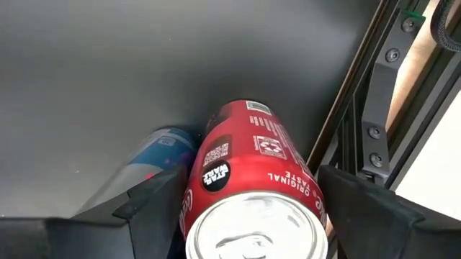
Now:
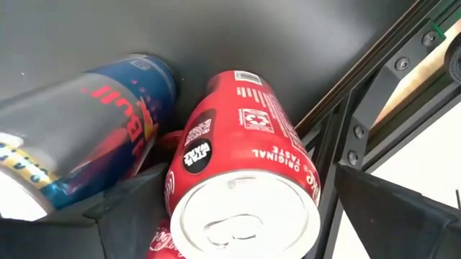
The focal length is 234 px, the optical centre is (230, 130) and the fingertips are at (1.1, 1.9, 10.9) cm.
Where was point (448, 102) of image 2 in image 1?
[457, 79]
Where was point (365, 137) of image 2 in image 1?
[383, 137]
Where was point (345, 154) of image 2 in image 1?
[366, 157]
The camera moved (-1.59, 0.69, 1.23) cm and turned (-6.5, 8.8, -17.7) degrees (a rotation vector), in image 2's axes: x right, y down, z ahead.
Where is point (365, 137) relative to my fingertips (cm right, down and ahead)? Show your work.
Same point in image 1: (383, 137)
Lens distortion: small
With the camera's turn undone = (383, 137) rotated by (6.5, -8.8, 17.7) degrees = (331, 148)
Disparity in x = 331 - 365 = -34 px
Pixels from centre = 331 - 230 = 101 px
Depth = (focal length * move right - pixels from centre * move ahead) / disparity = (234 * (-1.59) - 101 * 1.23) / (-34) = (-372.06 - 124.23) / (-34) = -496.29 / (-34) = 14.6 cm
Right of the camera = (x - centre x) * depth / focal length = (365 - 230) * 14.6 / 234 = 8.4 cm
Down from the camera = (y - centre y) * depth / focal length = (137 - 130) * 14.6 / 234 = 0.4 cm
From the fingertips = (right, down, depth) - fingertips = (8.4, 0.4, 14.6) - (1.1, 1.9, 10.9) = (7.3, -1.5, 3.7) cm
Is that point where the fingertips would close? no
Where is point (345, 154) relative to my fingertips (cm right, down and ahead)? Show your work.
Same point in image 1: (366, 157)
Lens distortion: small
With the camera's turn undone = (366, 157) rotated by (6.5, -8.8, 17.7) degrees = (311, 161)
Disparity in x = 311 - 345 = -34 px
Pixels from centre = 311 - 230 = 81 px
Depth = (focal length * move right - pixels from centre * move ahead) / disparity = (234 * (-1.59) - 81 * 1.23) / (-34) = (-372.06 - 99.63) / (-34) = -471.69 / (-34) = 13.9 cm
Right of the camera = (x - centre x) * depth / focal length = (345 - 230) * 13.9 / 234 = 6.8 cm
Down from the camera = (y - centre y) * depth / focal length = (154 - 130) * 13.9 / 234 = 1.4 cm
From the fingertips = (right, down, depth) - fingertips = (6.8, 1.4, 13.9) - (1.1, 1.9, 10.9) = (5.7, -0.5, 3.0) cm
Is that point where the fingertips would close? no
